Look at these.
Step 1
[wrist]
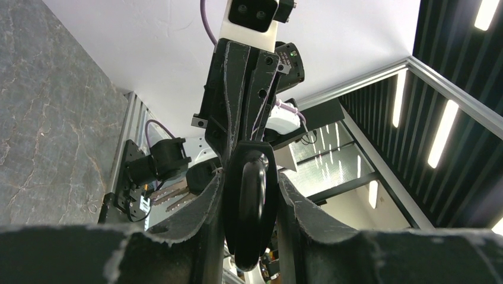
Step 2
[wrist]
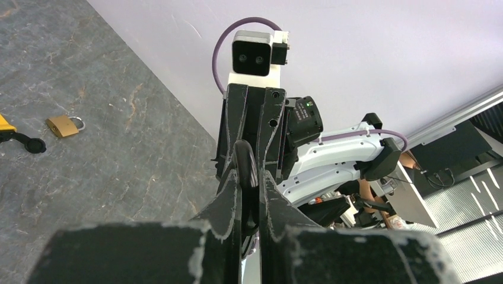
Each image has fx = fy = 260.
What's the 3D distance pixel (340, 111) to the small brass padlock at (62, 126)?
Roughly 0.69 metres.

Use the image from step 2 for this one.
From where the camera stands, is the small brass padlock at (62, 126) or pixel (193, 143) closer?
The small brass padlock at (62, 126) is closer.

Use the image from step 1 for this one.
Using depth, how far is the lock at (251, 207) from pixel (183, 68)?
Around 0.75 metres.

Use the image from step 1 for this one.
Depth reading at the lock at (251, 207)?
0.10 metres.

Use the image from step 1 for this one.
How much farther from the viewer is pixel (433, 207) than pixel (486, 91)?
1.35 metres, approximately.

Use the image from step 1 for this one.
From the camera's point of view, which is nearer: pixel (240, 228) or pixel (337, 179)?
It's pixel (240, 228).

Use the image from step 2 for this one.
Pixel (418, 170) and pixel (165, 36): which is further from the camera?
Looks like pixel (418, 170).

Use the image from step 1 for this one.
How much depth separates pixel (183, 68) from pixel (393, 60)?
0.16 metres, approximately.

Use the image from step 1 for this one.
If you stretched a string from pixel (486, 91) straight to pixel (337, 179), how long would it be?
Roughly 2.65 metres.

